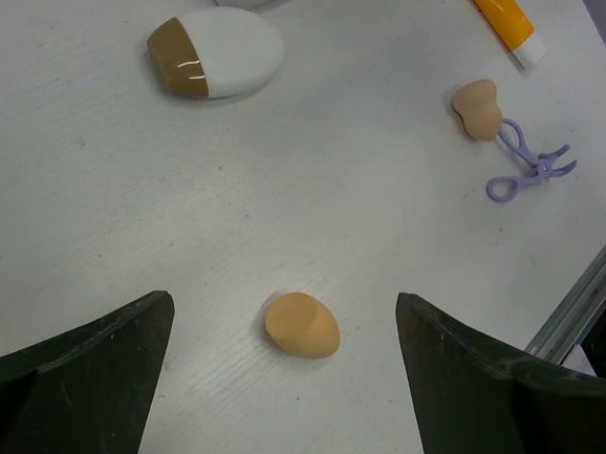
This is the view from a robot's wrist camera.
Going to the tube and then back again, does the gripper move leftward first, in the camera's view?
Answer:
no
Suppose I flip the picture like a mirror. Where does the tan egg-shaped sponge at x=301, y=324 land relative to the tube: left or right?
Answer:
right
If you scatter-plot the objects' pixel coordinates on matplotlib's default y-up axes without inverting them, which of the tan egg-shaped sponge or the tube is plotted lower?
Answer:
the tube
